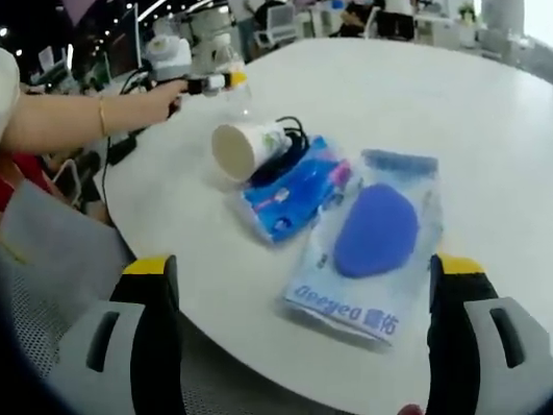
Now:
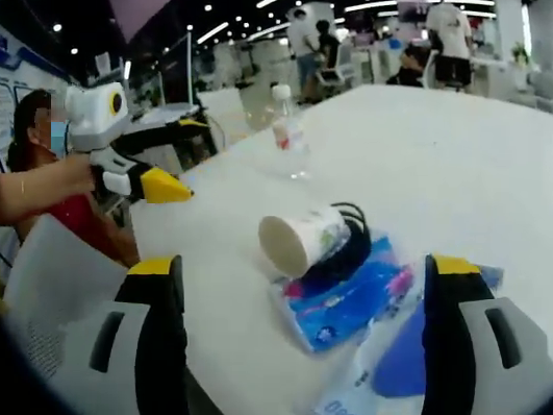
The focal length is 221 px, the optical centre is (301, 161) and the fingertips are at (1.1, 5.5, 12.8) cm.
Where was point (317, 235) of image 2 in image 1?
[262, 138]
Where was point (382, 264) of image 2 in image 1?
[320, 160]
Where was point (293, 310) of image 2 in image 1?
[248, 201]
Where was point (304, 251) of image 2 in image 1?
[252, 151]
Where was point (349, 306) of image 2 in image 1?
[297, 196]
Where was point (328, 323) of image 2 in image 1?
[282, 215]
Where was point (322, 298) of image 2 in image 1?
[272, 191]
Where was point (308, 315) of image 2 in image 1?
[262, 208]
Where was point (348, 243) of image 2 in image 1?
[289, 148]
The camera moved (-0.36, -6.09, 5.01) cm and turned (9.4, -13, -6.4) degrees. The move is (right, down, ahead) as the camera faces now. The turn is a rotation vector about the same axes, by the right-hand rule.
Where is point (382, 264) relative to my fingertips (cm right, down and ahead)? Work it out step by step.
In image 1: (320, 160)
Lens distortion: too large to triangulate
Estimated depth ≈ 20.1 cm
Right of the camera ≈ 8.5 cm
Down from the camera ≈ 10.6 cm
From the fingertips = (right, down, depth) − fingertips = (8.5, 10.6, 20.1) − (1.1, 5.5, 12.8) = (7.4, 5.1, 7.3) cm
Is that point where the fingertips would close? no
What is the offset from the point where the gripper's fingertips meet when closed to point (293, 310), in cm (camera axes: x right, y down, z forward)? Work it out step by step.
In image 1: (248, 201)
Lens distortion: too large to triangulate
Estimated depth ≈ 16.7 cm
Right of the camera ≈ -0.7 cm
Down from the camera ≈ 13.4 cm
From the fingertips = (right, down, depth) − fingertips = (-0.7, 13.4, 16.7) − (1.1, 5.5, 12.8) = (-1.8, 7.9, 3.9) cm
Is that point where the fingertips would close? no
